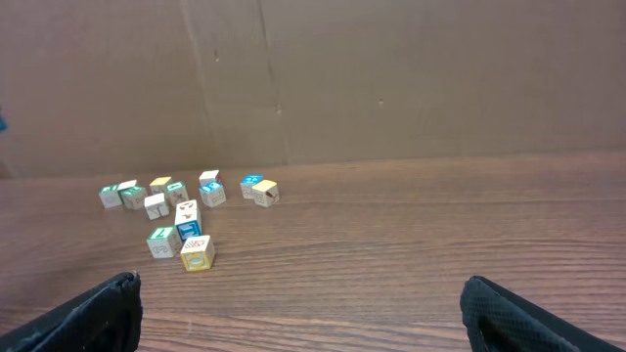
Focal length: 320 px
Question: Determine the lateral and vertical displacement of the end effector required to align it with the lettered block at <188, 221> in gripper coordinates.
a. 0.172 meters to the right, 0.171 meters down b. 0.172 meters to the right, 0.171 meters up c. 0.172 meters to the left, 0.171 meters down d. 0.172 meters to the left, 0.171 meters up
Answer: c. 0.172 meters to the left, 0.171 meters down

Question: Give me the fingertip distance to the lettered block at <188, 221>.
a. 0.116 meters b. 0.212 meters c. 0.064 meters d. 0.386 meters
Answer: d. 0.386 meters

